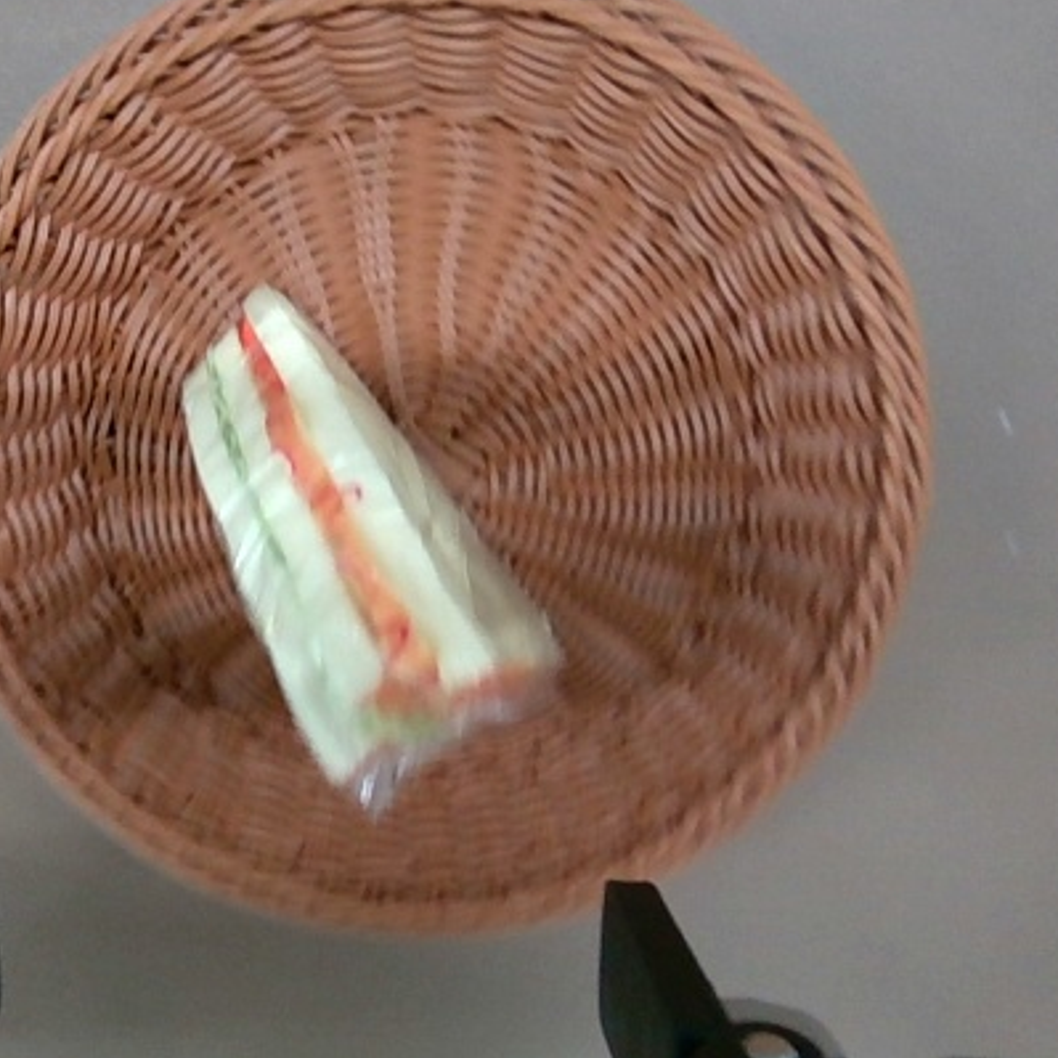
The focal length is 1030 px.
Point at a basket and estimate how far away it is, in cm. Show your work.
Location: (693, 343)
Edge pixels: (21, 735), (823, 134)
Size in pixels = sqrt((823 - 21)^2 + (735 - 134)^2) = 1002 px
Real size: about 28.8 cm
Distance from the camera = focal length * real size / size in pixels = 1030 * 28.8 / 1002 = 29.6 cm
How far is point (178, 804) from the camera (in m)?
0.34
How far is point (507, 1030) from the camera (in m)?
0.42
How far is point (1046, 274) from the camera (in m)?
0.32
